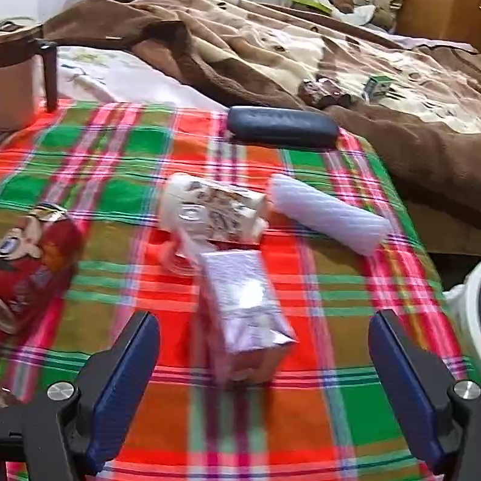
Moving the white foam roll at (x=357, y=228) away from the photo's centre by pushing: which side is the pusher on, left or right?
left

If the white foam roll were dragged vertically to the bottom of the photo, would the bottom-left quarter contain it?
no

